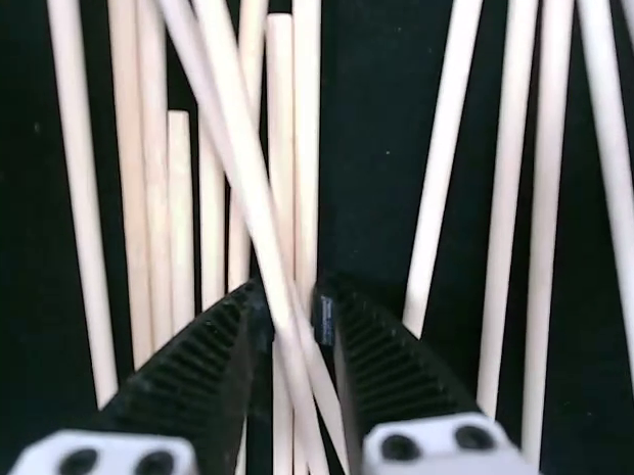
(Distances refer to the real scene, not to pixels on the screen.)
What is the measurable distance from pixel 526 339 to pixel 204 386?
91 millimetres

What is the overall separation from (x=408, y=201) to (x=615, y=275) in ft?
0.199

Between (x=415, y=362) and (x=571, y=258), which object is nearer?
(x=415, y=362)

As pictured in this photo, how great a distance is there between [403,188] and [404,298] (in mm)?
31

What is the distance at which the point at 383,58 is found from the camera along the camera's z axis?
107 millimetres

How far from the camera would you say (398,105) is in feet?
0.362

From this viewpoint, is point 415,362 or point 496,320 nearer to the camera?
point 415,362

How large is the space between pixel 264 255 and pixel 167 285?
0.102ft

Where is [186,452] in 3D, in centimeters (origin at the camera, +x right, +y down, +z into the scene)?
(-2.0, 3.3, 7.3)

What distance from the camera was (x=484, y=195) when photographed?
0.387ft

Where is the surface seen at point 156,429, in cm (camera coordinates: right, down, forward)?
(-2.8, 3.3, 8.1)

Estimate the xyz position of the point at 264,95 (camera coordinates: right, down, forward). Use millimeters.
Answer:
(-13, -35, 112)

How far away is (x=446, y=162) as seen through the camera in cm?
11.2

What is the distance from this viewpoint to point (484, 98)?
0.359 feet

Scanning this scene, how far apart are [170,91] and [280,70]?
0.027 metres

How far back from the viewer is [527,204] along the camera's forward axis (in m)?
0.119

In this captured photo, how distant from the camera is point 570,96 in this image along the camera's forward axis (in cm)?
11.0

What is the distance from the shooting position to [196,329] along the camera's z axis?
104 millimetres

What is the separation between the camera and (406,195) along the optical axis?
11.8cm

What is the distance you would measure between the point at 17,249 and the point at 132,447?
0.076 metres

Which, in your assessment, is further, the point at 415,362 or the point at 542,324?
the point at 542,324
